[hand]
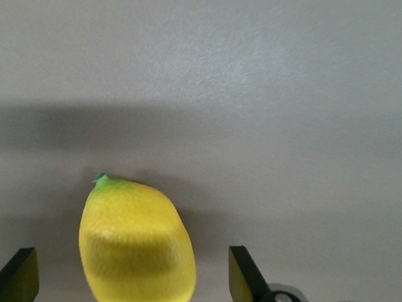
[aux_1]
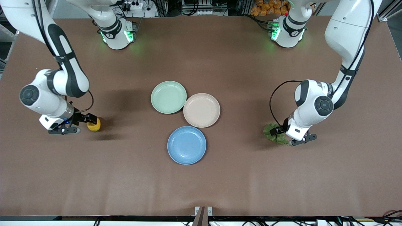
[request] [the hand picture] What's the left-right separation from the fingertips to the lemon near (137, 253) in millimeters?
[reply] Right 2 mm.
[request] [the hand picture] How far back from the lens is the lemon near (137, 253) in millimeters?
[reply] 157 mm.
